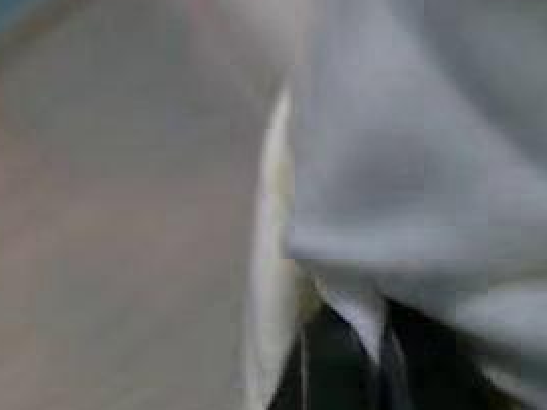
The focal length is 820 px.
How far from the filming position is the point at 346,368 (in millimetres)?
81

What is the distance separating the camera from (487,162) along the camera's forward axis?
0.074 metres

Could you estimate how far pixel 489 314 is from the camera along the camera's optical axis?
0.079 m

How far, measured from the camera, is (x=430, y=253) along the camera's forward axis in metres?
0.081

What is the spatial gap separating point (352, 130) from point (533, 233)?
21 mm

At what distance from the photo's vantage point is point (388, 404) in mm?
78

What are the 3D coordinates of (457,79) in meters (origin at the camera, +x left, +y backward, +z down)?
(-0.016, -0.072, -0.011)

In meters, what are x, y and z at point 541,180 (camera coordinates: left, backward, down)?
(-0.023, -0.071, -0.002)

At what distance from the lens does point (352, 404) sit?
3.07 inches

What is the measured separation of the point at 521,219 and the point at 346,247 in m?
0.022

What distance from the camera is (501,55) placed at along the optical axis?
6.7 centimetres

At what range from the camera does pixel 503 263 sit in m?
0.076

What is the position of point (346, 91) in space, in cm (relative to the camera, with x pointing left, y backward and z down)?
(-0.7, -8.3, -1.1)

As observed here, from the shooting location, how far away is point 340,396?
7.9cm

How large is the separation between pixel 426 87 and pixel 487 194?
11 mm
